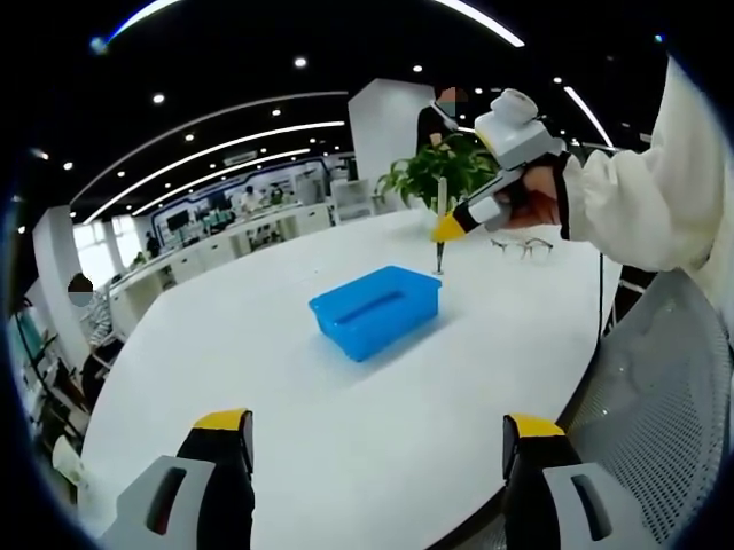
Query: depth of the blue container at (x=376, y=306)
Result: 41 cm
Query: What's the depth to the spot at pixel (x=360, y=334)?
Result: 28 cm
Query: From this vantage point, how far off is the spot at pixel (x=229, y=311)?
Result: 49 cm
Query: Compute the depth of the spot at pixel (x=251, y=203) in camera coordinates.
Result: 448 cm
Query: what is distance between the blue container at (x=376, y=306) and the spot at pixel (x=360, y=334)
Result: 13 cm
